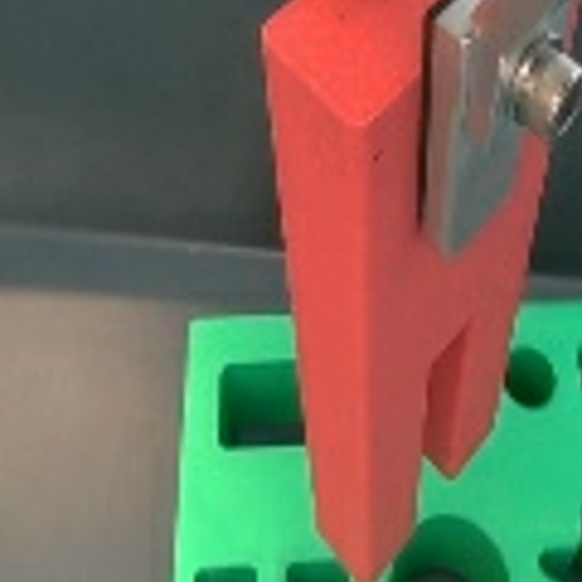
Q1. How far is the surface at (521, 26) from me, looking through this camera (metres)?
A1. 0.109

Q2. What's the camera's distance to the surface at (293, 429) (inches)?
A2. 16.1

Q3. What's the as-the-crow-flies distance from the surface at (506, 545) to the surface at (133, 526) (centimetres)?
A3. 18.8

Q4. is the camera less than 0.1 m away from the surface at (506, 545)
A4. No

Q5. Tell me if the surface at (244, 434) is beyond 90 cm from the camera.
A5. No

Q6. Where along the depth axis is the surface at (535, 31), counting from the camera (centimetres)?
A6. 10.9

